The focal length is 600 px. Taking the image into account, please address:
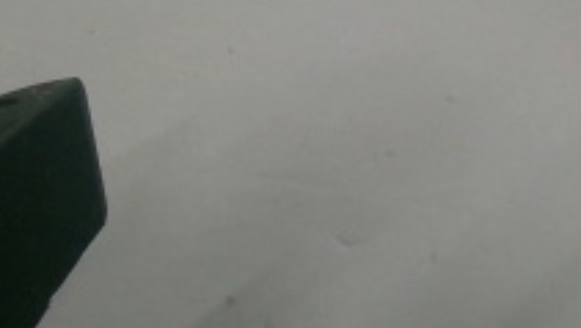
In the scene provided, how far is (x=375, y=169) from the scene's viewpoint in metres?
0.140

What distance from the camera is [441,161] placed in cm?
14.1

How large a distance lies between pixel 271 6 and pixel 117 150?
5.8 centimetres

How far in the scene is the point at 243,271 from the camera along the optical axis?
0.417ft

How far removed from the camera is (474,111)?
14.8cm

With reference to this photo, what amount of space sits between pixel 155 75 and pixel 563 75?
0.107m

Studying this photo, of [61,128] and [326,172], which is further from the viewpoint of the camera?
[326,172]

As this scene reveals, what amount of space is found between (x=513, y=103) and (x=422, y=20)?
0.117ft

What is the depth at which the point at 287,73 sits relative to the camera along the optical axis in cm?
15.4

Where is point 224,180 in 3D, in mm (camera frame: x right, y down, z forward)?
(-14, 4, 138)

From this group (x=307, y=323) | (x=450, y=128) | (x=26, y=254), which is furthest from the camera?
(x=450, y=128)

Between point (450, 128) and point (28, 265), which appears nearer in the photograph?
point (28, 265)

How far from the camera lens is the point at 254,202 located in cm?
13.5

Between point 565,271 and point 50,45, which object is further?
point 50,45

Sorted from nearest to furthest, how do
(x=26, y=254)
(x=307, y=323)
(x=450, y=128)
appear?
(x=26, y=254) → (x=307, y=323) → (x=450, y=128)

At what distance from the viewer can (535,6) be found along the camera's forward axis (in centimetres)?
16.8

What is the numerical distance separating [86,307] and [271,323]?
3.6 centimetres

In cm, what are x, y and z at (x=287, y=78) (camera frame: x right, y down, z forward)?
(0.0, -2.2, 15.3)

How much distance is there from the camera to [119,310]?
0.404 ft

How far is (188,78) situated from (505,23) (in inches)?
3.51

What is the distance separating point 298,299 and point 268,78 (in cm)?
5.8

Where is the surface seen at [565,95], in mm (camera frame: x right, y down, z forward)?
(73, -18, 151)

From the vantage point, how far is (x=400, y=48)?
0.521 ft
